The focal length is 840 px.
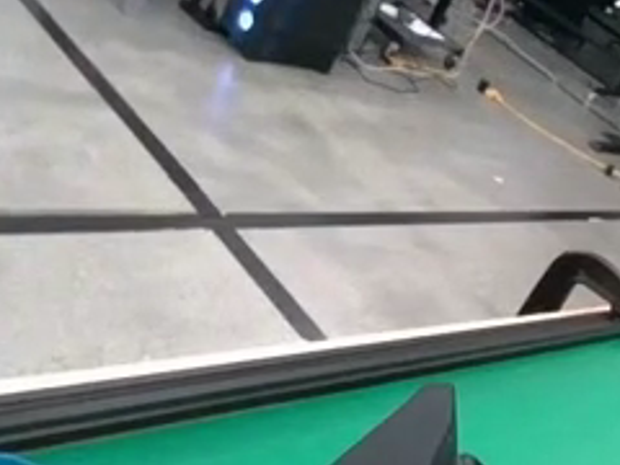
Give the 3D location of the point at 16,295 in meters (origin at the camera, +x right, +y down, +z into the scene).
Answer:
(-0.552, 0.125, 1.744)

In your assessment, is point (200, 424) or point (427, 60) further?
point (427, 60)

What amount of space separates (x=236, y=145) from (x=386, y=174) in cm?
56.3

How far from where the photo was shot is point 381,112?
3.456m

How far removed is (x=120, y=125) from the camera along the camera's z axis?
8.198ft

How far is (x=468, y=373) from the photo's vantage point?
58.4 centimetres

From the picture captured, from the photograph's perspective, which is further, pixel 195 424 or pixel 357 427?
pixel 357 427

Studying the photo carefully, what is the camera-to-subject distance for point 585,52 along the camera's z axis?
16.805 feet

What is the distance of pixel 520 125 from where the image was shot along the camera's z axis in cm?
407.9

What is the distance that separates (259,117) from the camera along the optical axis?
2.942 m

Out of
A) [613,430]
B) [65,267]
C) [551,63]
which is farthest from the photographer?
[551,63]

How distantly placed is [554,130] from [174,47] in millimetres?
2052

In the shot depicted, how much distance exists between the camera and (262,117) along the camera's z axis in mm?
2953

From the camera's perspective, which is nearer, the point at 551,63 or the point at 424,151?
the point at 424,151

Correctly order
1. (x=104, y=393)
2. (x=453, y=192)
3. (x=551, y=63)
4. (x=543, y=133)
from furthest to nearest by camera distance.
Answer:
(x=551, y=63), (x=543, y=133), (x=453, y=192), (x=104, y=393)

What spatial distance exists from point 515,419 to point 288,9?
9.518 ft

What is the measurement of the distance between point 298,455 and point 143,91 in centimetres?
240.3

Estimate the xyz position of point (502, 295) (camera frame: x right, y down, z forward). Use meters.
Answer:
(0.591, 0.194, 2.514)

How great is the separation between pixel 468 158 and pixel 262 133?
99.1cm

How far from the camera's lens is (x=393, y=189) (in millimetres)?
2856

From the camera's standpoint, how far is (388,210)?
2717mm

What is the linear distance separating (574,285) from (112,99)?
208.7 cm

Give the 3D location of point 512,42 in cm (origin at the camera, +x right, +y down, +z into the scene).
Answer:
(133.0, -124.8, 541.4)
